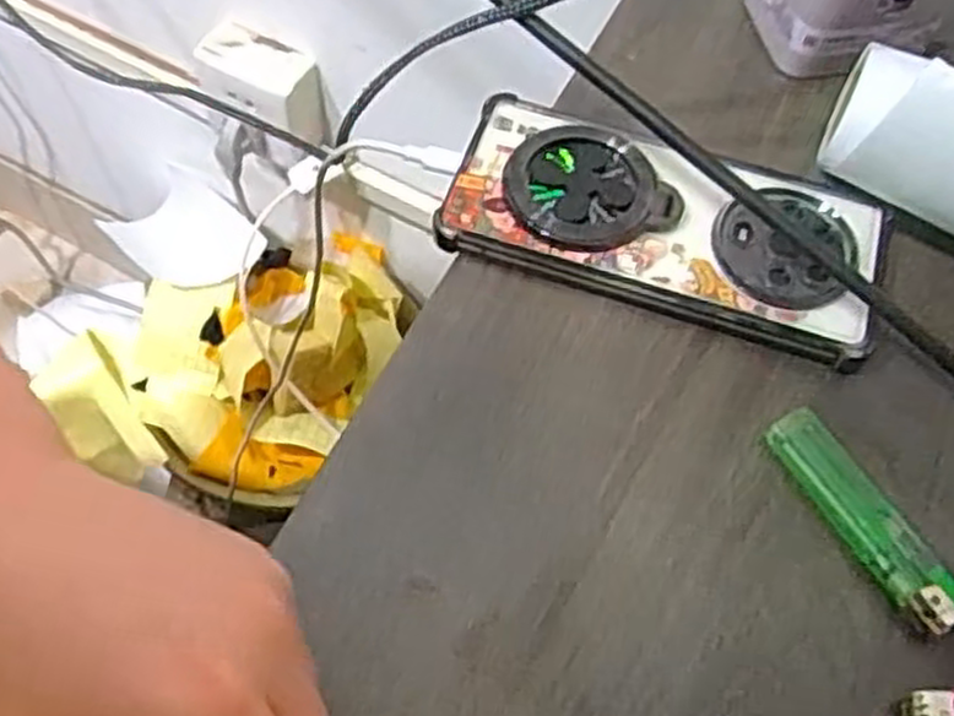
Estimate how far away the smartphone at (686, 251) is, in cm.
36.8
